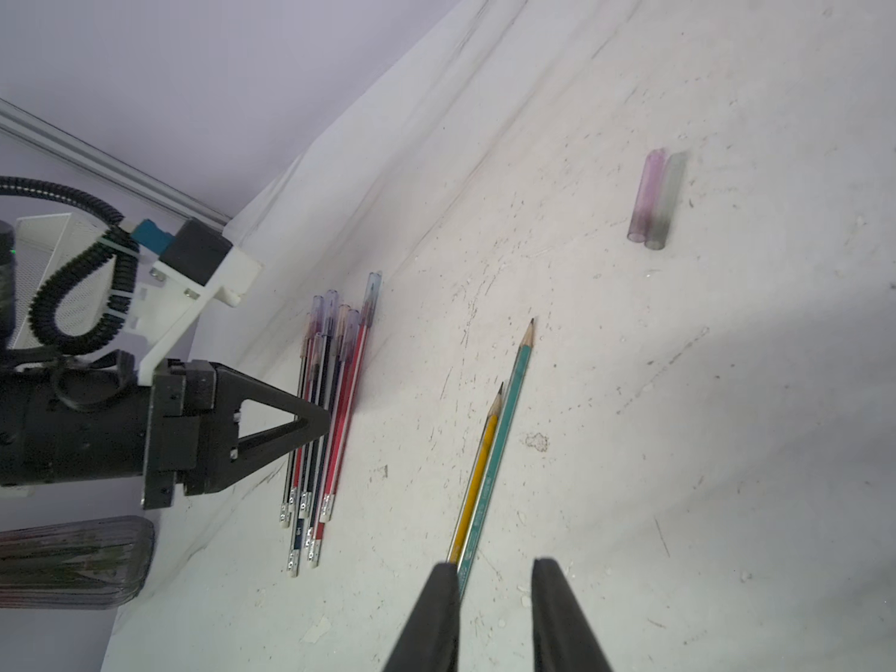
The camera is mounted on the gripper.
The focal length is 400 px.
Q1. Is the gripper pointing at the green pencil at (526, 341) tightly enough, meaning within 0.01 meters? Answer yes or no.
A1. no

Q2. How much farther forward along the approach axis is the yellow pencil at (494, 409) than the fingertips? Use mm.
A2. I'd say 138 millimeters.

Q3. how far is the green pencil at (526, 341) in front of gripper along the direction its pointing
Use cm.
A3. 15.3 centimeters forward.

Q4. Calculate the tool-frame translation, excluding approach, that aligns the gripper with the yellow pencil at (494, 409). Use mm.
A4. The gripper should go 1 millimeter right and 48 millimeters down.

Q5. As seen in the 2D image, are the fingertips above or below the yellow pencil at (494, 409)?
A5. The fingertips appear below the yellow pencil at (494, 409) in the 2D image.

